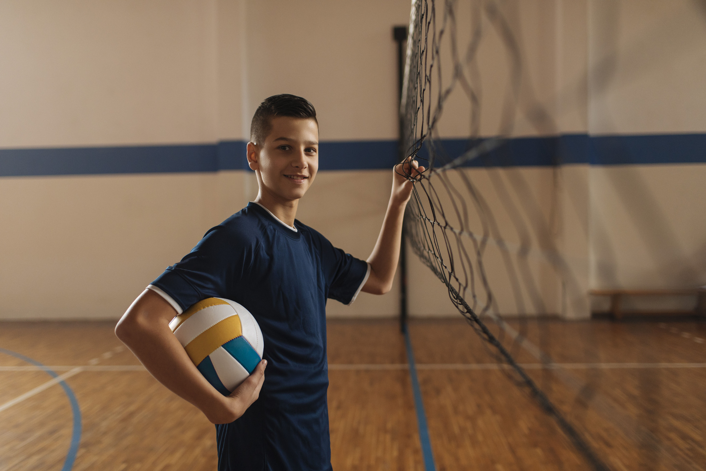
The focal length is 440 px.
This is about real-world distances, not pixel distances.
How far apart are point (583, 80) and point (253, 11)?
3.58 metres

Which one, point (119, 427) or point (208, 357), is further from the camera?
point (119, 427)

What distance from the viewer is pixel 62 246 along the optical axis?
4941 millimetres

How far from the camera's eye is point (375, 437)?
2.25m

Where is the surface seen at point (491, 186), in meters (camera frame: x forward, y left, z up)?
(4.63, -1.45, 0.51)

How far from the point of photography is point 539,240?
4.74 meters

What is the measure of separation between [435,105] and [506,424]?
305cm

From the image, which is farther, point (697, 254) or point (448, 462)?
point (697, 254)

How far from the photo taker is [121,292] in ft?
16.2

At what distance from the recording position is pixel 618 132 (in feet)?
13.9

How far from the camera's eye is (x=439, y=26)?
4.44 metres

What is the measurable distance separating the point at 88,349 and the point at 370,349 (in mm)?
2483

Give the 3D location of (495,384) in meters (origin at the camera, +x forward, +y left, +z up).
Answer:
(2.94, -0.95, -0.99)

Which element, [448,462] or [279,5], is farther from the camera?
[279,5]

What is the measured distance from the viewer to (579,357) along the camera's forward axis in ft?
11.4

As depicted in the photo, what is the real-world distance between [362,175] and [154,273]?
8.35 ft

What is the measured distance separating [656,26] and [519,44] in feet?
4.12

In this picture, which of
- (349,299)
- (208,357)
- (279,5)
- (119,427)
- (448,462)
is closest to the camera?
(208,357)

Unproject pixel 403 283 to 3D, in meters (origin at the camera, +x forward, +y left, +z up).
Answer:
(4.54, -0.51, -0.49)

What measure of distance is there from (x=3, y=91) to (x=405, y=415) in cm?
549

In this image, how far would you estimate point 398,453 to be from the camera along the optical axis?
6.85ft

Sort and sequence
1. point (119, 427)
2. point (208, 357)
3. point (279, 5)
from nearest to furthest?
point (208, 357) < point (119, 427) < point (279, 5)

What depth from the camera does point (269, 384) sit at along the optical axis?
38.8 inches
